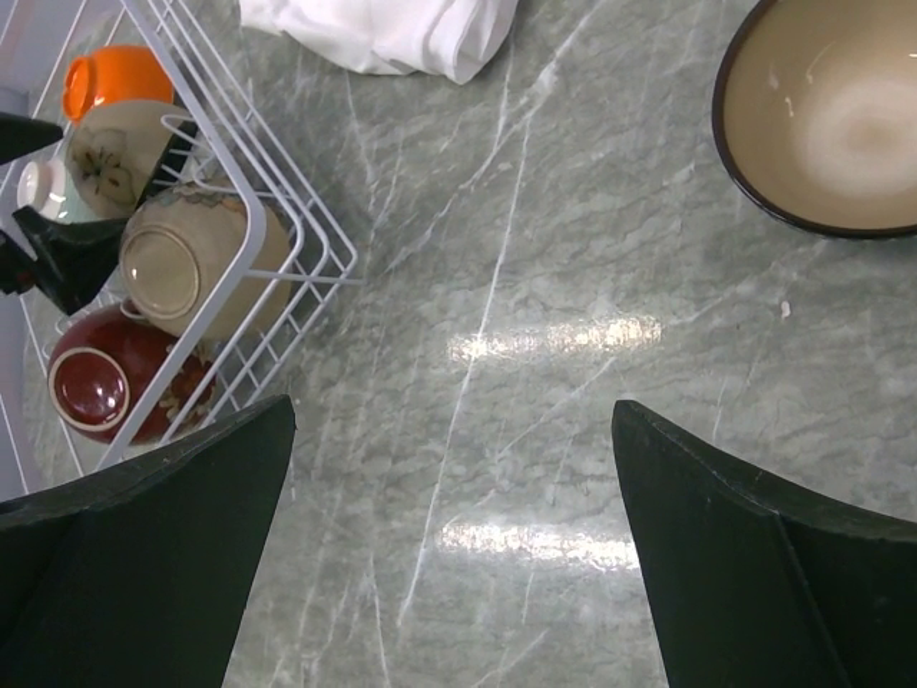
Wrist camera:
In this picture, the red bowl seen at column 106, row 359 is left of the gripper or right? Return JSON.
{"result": "left"}
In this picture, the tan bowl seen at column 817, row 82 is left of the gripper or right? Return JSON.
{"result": "right"}
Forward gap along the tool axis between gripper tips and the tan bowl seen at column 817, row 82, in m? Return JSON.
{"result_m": 0.163}
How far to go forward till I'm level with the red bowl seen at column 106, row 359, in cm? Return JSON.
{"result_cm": 15.1}
